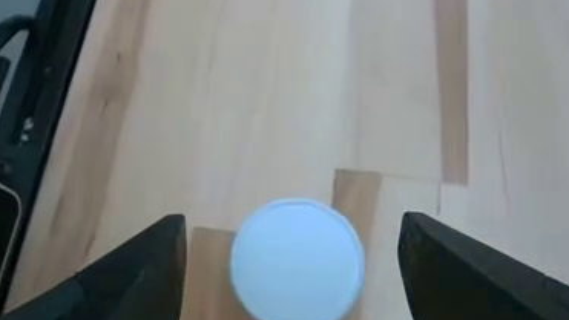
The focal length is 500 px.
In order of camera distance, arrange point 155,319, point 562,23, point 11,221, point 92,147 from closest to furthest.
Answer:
point 155,319 < point 11,221 < point 92,147 < point 562,23

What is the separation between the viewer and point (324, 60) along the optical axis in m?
0.181

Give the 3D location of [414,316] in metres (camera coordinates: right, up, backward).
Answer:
(0.025, -0.031, -0.101)

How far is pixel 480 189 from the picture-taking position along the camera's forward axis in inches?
6.57

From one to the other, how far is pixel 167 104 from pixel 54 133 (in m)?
0.041

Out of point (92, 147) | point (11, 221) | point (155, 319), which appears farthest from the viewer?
point (92, 147)

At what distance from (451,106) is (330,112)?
4.2 centimetres

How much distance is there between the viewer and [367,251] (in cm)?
15.9

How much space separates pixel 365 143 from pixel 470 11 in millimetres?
68

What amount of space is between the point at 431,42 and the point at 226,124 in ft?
0.266

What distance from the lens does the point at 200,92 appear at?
0.175m

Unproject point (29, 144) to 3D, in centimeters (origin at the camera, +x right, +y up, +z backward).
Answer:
(-8.7, 0.5, -16.4)

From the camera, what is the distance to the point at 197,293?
0.153m

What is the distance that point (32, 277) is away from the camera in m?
0.152

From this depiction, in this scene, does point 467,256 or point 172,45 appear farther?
point 172,45

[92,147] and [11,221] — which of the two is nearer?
[11,221]

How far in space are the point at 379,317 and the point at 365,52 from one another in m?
0.092

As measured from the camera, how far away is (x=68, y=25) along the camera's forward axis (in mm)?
182

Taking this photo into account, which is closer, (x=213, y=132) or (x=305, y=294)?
(x=305, y=294)

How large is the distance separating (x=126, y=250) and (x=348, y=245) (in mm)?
41

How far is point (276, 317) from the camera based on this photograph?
0.093 m

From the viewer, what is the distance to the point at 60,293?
0.219 ft

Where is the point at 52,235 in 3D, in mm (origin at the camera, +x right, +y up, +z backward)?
(-75, -24, -157)
